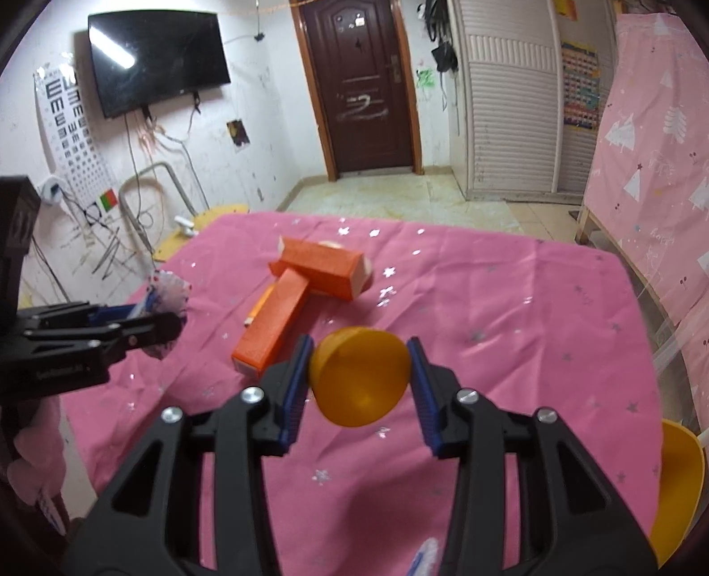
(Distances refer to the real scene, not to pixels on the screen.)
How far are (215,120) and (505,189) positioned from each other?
2.043 metres

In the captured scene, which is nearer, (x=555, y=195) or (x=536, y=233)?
(x=536, y=233)

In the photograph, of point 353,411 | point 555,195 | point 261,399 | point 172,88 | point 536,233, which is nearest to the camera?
point 261,399

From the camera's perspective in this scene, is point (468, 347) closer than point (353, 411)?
No

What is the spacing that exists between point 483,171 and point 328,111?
1.461m

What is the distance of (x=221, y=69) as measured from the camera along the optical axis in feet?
3.640

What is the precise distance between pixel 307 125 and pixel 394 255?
8.115 feet

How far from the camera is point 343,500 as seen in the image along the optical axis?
0.376 feet

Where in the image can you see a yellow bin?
(681, 480)

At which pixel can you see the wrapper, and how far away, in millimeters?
(169, 288), 148 millimeters

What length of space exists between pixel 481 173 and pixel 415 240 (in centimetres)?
182.8

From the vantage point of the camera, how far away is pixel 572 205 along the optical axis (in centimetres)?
161.8

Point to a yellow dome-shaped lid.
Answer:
(359, 378)

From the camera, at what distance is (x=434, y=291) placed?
0.721 ft

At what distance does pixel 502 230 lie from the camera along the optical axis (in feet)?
5.004

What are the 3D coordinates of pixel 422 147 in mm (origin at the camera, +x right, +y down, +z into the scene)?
(612, -1276, 2220)

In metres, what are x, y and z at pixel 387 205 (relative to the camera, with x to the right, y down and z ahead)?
(0.246, -0.615, 1.982)

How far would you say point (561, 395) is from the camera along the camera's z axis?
130 mm

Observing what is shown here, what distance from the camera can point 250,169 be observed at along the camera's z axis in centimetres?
171.1

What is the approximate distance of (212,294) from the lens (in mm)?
268
